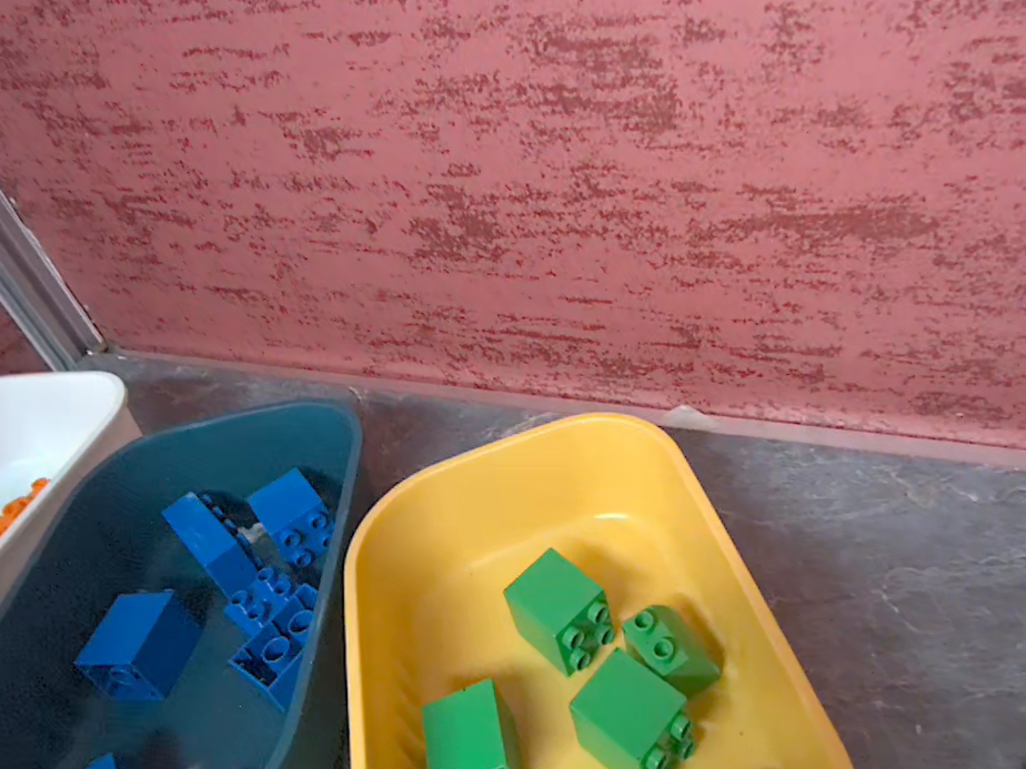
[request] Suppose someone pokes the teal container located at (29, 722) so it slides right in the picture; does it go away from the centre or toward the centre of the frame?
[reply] toward the centre
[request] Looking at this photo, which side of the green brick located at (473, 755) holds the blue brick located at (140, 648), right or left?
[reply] left
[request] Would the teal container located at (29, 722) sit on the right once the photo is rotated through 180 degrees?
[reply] yes
